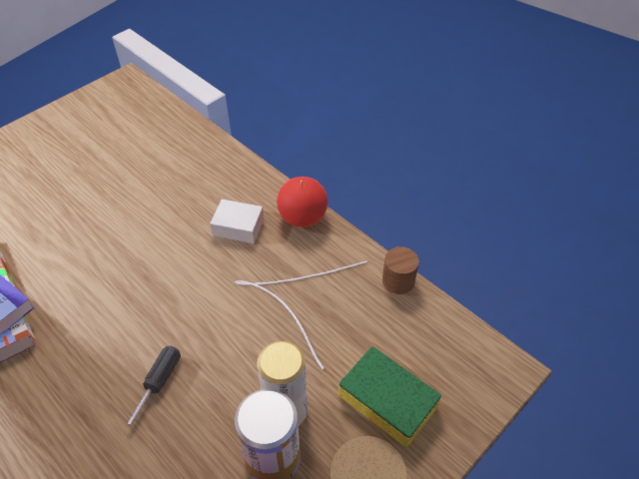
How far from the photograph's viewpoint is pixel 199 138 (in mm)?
1106

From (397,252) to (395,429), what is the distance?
25.2 cm

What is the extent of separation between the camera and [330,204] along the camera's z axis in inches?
89.99

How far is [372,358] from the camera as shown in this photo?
2.577ft

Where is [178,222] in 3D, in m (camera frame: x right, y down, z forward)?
(-0.225, -0.028, 0.980)

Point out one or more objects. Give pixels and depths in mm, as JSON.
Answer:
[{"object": "can", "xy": [269, 434], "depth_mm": 635}, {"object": "screwdriver", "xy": [158, 375], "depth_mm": 785}]

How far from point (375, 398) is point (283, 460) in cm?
14.4

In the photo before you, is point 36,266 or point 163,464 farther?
point 36,266

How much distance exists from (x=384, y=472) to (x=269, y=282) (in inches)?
12.33

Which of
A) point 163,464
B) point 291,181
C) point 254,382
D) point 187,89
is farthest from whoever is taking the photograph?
point 187,89

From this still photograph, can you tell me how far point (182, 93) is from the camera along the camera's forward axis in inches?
76.46

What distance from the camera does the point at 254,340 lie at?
2.767 ft

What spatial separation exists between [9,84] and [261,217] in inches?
90.76

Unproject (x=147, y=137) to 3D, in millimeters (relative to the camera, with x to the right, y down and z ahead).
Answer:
(-310, -184, 1108)

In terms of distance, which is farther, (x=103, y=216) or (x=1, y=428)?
(x=103, y=216)

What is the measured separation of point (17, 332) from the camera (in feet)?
2.69

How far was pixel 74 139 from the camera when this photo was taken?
1.10 meters

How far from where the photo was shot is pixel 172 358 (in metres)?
0.80
